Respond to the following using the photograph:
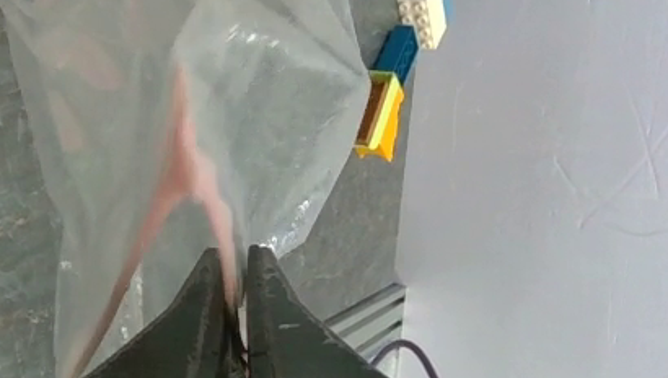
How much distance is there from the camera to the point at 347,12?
2.026 feet

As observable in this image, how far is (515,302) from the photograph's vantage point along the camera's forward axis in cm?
81.1

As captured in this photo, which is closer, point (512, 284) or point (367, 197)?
point (367, 197)

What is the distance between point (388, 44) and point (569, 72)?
0.670ft

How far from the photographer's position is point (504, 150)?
80.1 cm

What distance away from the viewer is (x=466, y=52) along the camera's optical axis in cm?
80.8

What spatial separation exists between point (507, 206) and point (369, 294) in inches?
7.20

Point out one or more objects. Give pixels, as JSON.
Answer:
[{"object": "pink zipper", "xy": [191, 168]}]

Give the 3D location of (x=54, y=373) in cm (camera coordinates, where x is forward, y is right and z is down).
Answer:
(8.0, -3.3, 2.2)

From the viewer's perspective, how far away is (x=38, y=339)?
35.0 centimetres

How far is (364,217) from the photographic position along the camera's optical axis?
2.382 feet

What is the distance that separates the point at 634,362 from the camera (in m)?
0.77

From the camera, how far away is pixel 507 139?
79.9cm

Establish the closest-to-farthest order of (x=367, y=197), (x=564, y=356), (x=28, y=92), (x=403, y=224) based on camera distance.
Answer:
(x=28, y=92) < (x=367, y=197) < (x=564, y=356) < (x=403, y=224)

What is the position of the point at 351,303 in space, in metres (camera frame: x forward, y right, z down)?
(0.730, 0.015, 0.117)

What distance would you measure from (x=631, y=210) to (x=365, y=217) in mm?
269

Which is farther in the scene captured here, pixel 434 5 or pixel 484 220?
pixel 484 220

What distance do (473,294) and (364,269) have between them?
0.509ft
